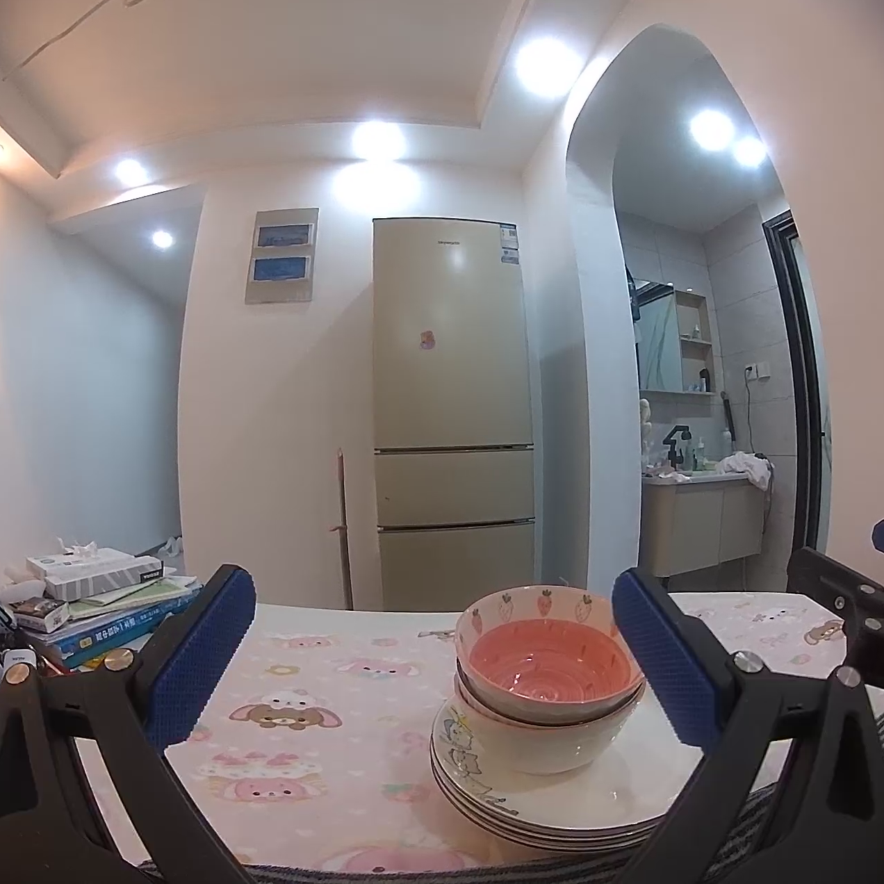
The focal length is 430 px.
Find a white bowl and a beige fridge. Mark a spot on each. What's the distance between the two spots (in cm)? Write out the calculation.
White bowl: at (522, 747), depth ≈ 18.1 cm
Beige fridge: at (453, 418), depth ≈ 135.9 cm
Offset across the image ≈ 24.8 cm
Depth offset = 135.9 − 18.1 = 117.8 cm
Straight-line distance = √(offset across the image² + depth offset²) = √(24.8² + 117.8²) = 120.4 cm
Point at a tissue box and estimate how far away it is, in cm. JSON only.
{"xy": [110, 575], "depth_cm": 42.0}
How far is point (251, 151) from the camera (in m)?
1.661
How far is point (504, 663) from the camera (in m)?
0.259
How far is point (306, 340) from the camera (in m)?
1.803
